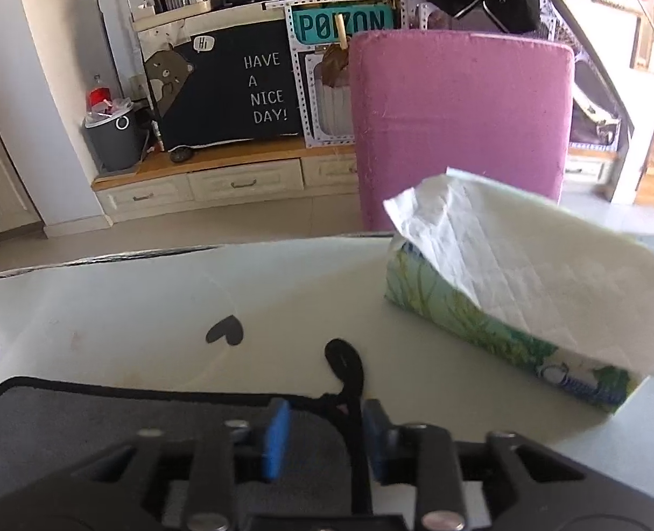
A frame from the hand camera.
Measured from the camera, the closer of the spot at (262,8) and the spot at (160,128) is the spot at (262,8).
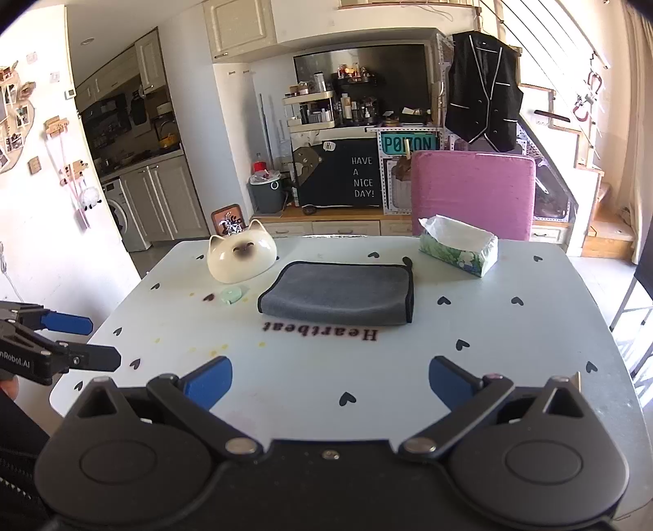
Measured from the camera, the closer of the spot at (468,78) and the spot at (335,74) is the spot at (468,78).
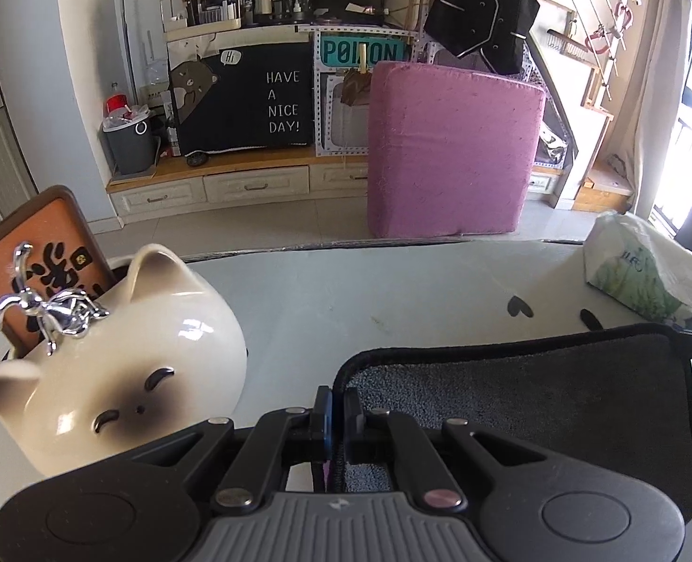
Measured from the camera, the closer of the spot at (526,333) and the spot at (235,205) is the spot at (526,333).
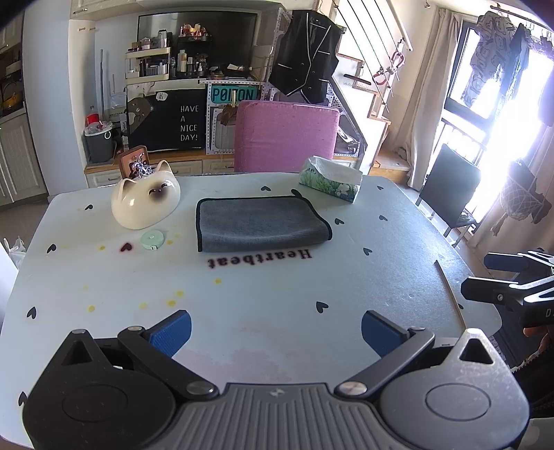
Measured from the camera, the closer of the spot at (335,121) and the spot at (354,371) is the spot at (354,371).
